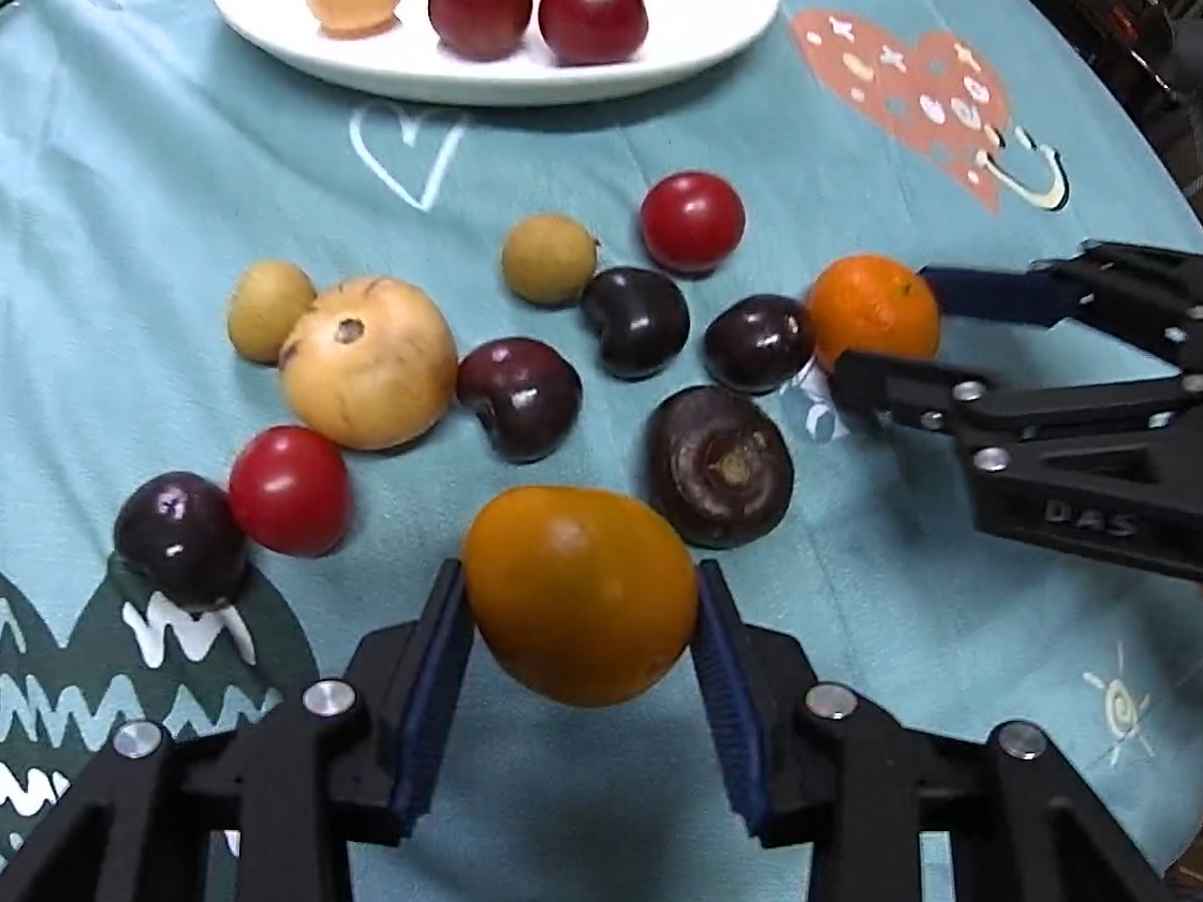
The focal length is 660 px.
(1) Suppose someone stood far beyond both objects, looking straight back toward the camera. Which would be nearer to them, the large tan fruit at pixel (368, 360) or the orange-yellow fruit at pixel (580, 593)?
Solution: the large tan fruit
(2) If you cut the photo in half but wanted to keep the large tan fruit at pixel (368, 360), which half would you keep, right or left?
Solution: left
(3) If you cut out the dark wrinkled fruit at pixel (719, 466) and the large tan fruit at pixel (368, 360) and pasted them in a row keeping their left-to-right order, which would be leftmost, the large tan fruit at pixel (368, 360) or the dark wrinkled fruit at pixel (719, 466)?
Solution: the large tan fruit
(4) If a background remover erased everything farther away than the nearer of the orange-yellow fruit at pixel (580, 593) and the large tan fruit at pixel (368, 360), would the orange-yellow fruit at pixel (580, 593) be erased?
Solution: no
